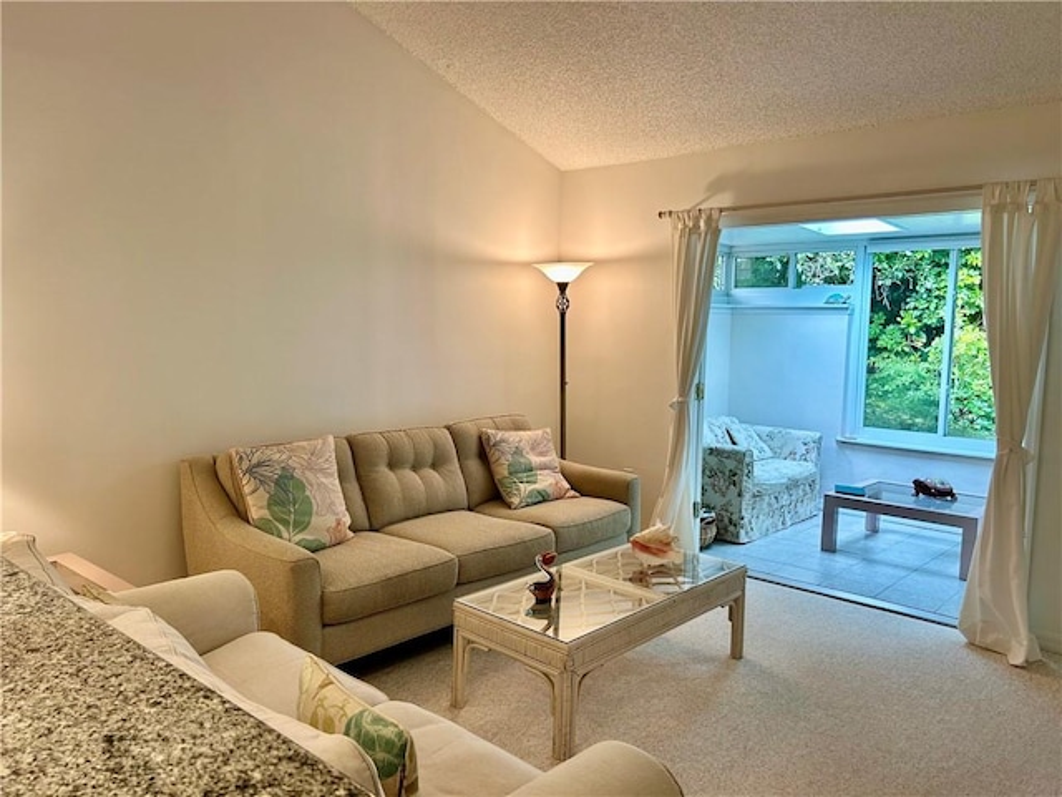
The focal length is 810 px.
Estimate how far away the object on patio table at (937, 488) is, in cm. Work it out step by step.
Opposite edges: (911, 487), (957, 493)
Real size: about 28.9 cm
Size in the image = sqrt((957 - 911)^2 + (493 - 487)^2) = 46 px
Distance = focal length * real size / size in the image = 810 * 28.9 / 46 = 508.9 cm
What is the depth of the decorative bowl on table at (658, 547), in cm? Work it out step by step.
Opposite edges: (629, 543), (677, 543)
Real size: about 19.2 cm
Size in the image = 677 - 629 = 48 px
Distance = focal length * real size / size in the image = 810 * 19.2 / 48 = 324.0 cm
